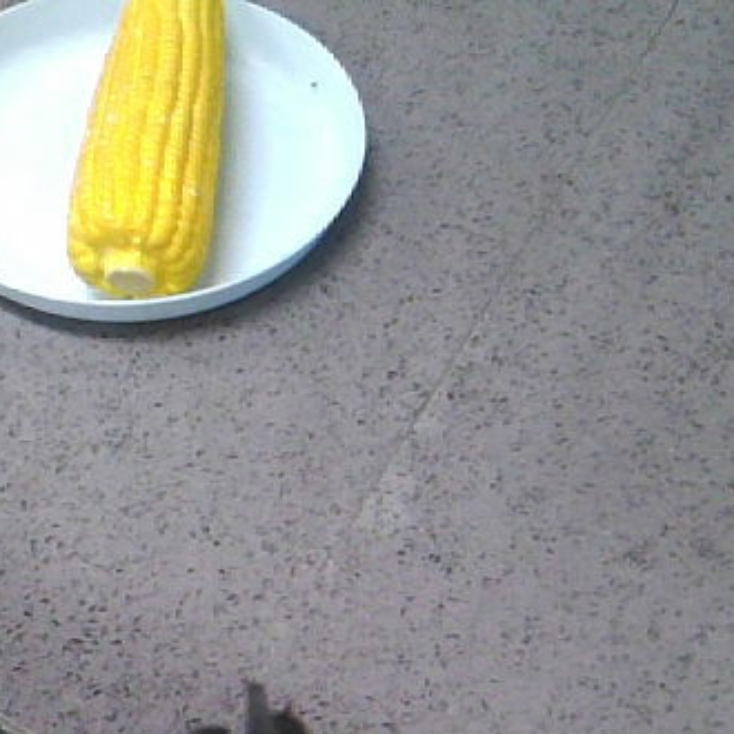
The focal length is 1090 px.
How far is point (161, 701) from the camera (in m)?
0.32
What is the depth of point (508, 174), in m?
0.44
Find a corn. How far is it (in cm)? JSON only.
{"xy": [145, 139], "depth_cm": 38.3}
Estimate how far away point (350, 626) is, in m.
0.34
